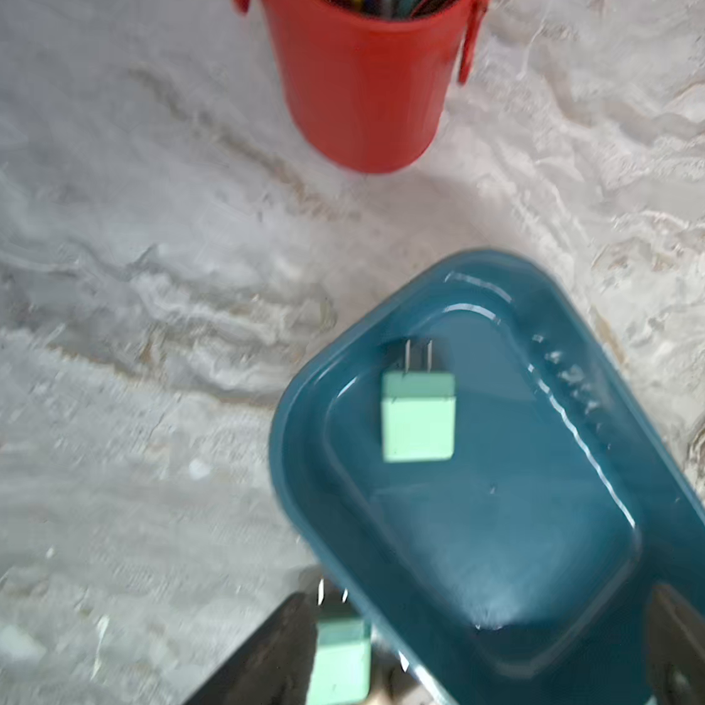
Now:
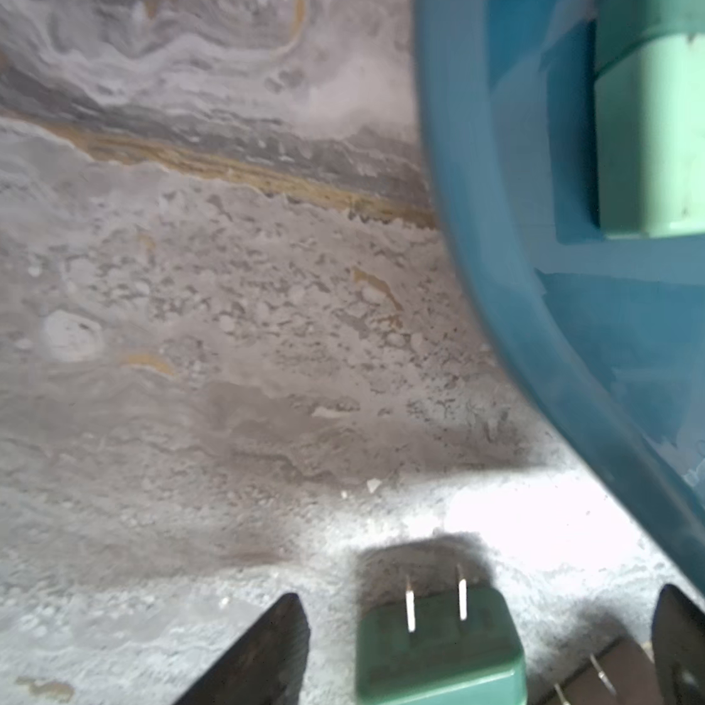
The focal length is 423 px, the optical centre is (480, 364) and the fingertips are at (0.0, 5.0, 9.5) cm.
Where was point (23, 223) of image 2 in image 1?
[191, 427]
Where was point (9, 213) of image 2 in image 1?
[187, 424]
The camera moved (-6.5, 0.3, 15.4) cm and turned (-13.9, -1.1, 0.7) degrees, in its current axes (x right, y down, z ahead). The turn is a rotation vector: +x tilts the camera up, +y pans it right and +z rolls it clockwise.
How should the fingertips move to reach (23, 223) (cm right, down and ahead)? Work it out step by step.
Same point in image 1: (191, 427)
Lens distortion: small
Corrected for the turn = (191, 427) rotated by (13.9, 1.1, -0.7) degrees = (205, 327)
Disparity in x = 205 − 23 = 182 px
Pixels from centre = 205 − 480 = -275 px
Depth = (focal length × move right − pixels from centre × move ahead) / disparity = (423 × (-6.5) − (-275) × 15.4) / 182 = (-2749.5 − (-4235)) / 182 = 1485.5 / 182 = 8.2 cm
Right of the camera = (x − centre x) × depth / focal length = (23 − 480) × 8.2 / 423 = -8.9 cm
Down from the camera = (y − centre y) × depth / focal length = (223 − 364) × 8.2 / 423 = -2.7 cm
Offset = (right, down, depth) − fingertips = (-8.9, -2.7, 8.2) − (0.0, 5.0, 9.5) = (-8.9, -7.7, -1.3) cm
Is that point where the fingertips would close? no
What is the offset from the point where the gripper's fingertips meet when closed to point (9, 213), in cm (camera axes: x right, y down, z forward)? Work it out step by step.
Same point in image 1: (187, 424)
Lens distortion: small
Corrected for the turn = (187, 424) rotated by (13.9, 1.1, -0.7) degrees = (201, 324)
Disparity in x = 201 − 9 = 192 px
Pixels from centre = 201 − 480 = -279 px
Depth = (focal length × move right − pixels from centre × move ahead) / disparity = (423 × (-6.5) − (-279) × 15.4) / 192 = (-2749.5 − (-4296.6)) / 192 = 1547.1 / 192 = 8.1 cm
Right of the camera ≈ -9.0 cm
Down from the camera ≈ -2.7 cm
Offset = (right, down, depth) − fingertips = (-9.0, -2.7, 8.1) − (0.0, 5.0, 9.5) = (-9.0, -7.7, -1.4) cm
Is that point where the fingertips would close? no
